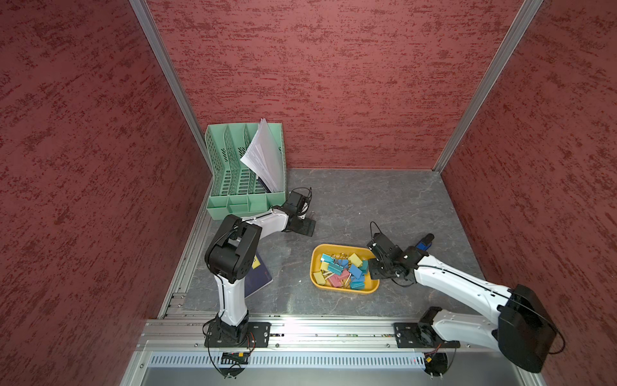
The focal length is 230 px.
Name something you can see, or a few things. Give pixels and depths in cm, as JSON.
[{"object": "white paper stack", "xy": [264, 156], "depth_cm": 96.1}]
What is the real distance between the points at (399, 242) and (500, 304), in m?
0.55
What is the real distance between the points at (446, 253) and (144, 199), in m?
1.13
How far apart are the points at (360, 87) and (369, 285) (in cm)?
76.0
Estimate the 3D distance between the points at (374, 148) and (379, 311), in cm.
73.5
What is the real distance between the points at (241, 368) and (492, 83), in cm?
131.2
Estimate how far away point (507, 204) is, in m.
0.81
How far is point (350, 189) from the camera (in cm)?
115.5
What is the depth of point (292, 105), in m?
0.98
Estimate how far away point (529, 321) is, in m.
0.45
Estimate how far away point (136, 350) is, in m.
0.73
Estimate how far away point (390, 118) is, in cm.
103.1
